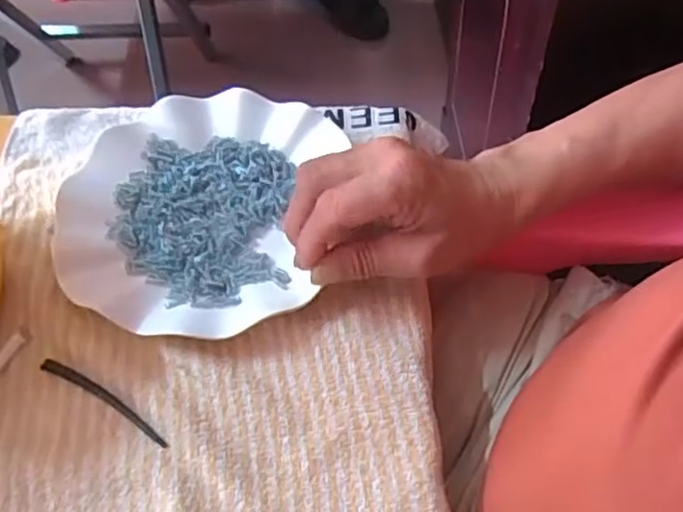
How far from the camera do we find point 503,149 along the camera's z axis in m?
0.402

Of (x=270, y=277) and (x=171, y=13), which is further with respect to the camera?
(x=171, y=13)

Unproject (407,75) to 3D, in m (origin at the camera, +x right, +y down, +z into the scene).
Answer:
(0.144, -0.388, 1.374)

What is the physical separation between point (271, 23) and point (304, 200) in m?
0.945

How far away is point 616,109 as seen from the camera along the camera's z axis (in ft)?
1.289

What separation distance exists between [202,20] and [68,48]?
25.7 cm

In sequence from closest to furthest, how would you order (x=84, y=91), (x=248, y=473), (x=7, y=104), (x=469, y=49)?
(x=248, y=473) → (x=469, y=49) → (x=7, y=104) → (x=84, y=91)

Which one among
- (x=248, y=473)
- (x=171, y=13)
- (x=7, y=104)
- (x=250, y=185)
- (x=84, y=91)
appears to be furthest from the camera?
(x=84, y=91)

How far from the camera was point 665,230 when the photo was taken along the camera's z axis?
0.437 m

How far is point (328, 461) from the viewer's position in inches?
13.83

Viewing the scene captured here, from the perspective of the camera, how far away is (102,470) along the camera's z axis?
35.5 cm

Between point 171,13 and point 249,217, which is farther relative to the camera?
point 171,13

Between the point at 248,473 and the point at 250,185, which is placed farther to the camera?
the point at 250,185

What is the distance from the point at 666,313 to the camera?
0.997ft

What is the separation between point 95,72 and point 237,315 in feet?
3.509

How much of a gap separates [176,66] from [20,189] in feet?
2.692

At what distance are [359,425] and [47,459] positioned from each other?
160 millimetres

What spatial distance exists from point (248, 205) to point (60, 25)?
955mm

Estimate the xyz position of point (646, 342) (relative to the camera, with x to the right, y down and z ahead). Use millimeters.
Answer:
(144, 41, 292)

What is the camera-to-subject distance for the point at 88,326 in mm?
397

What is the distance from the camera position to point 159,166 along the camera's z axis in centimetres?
44.7

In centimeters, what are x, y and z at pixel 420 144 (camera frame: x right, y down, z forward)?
(6.2, -8.7, 49.9)

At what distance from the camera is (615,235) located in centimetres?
44.4
